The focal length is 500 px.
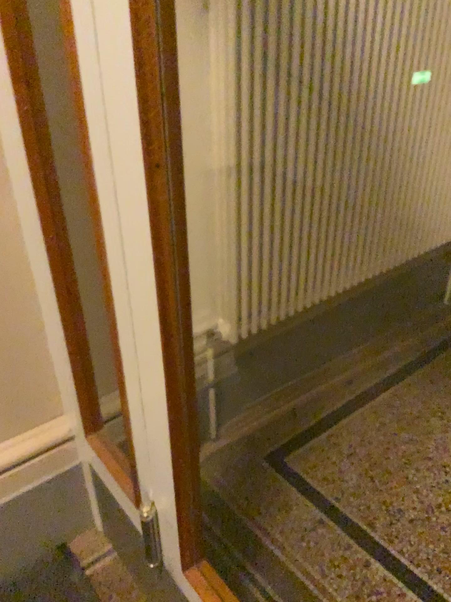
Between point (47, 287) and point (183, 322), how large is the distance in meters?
0.56

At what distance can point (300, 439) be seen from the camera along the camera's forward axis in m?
1.92

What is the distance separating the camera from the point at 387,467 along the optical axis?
1.79 m

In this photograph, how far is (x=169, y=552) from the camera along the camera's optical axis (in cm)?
111

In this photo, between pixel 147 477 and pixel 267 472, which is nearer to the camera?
pixel 147 477

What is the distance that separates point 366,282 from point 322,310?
0.25 metres

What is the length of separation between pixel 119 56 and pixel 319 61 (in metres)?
1.08

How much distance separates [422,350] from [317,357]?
556 millimetres

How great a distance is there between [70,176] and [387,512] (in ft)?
4.59

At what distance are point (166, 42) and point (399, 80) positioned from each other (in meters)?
1.45

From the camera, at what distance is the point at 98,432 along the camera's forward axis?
1.34 m

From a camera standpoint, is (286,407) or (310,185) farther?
(286,407)

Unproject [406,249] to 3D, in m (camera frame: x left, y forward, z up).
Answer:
(-0.82, 2.28, 0.20)

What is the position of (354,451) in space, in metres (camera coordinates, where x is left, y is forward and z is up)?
(-0.48, 1.86, -0.58)

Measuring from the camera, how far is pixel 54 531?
1495mm

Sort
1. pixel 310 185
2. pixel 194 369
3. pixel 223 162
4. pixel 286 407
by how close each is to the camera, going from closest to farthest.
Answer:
pixel 223 162 → pixel 310 185 → pixel 194 369 → pixel 286 407

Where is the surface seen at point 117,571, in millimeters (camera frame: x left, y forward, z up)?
(311, 1466, -804)

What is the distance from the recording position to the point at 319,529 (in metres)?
1.58

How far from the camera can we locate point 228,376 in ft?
6.29

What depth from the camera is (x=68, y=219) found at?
125 cm

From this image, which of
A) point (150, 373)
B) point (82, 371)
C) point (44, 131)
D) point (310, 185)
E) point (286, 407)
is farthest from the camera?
point (286, 407)

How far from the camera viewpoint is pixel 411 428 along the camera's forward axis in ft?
6.44

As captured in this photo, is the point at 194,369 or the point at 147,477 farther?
the point at 194,369
